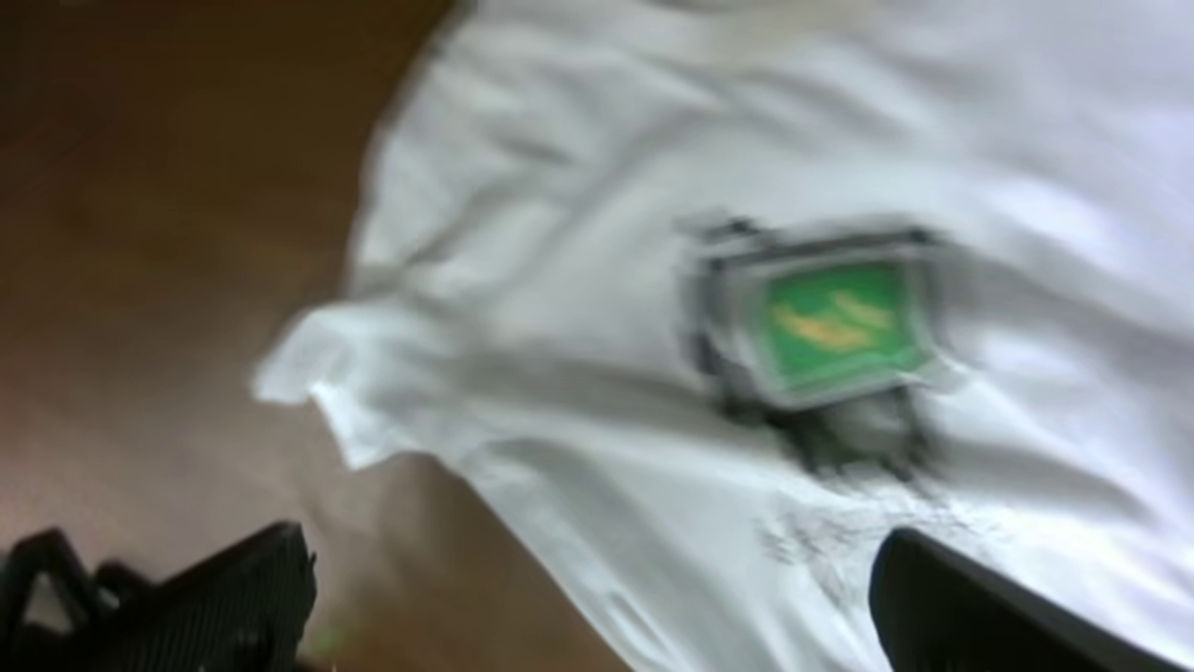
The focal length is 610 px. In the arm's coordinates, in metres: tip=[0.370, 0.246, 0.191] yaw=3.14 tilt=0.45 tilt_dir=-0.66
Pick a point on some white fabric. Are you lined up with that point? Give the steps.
White fabric: at (610, 114)
Going straight down, the gripper lands at: (749, 345)
Gap right in the picture ≈ -0.068 m
Gap up in the picture ≈ 0.107 m
Picture right, in the arm's axes = (cos(yaw), sin(yaw)) = (cos(3.14), sin(3.14)) = (-1.000, 0.002)
Picture up, in the arm's axes = (-sin(yaw), cos(yaw)) = (-0.002, -1.000)
Move = gap right × picture right + gap up × picture up = -0.068 × (-1.000, 0.002) + 0.107 × (-0.002, -1.000) = (0.068, -0.107) m
New position = tip + move = (0.370, 0.246) + (0.068, -0.107) = (0.438, 0.139) m
Distance to move = √(0.068² + (-0.107)²) = 0.127 m
Lined up (within 0.02 m)? 0.127 ≥ 0.02, so no
